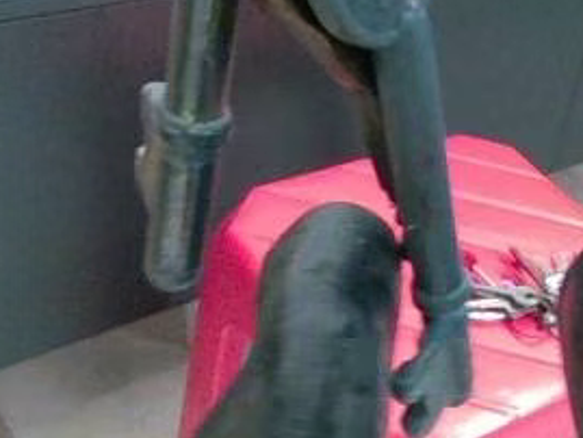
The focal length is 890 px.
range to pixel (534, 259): 62.3 cm
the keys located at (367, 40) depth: 10.7 cm
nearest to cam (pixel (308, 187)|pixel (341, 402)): pixel (341, 402)
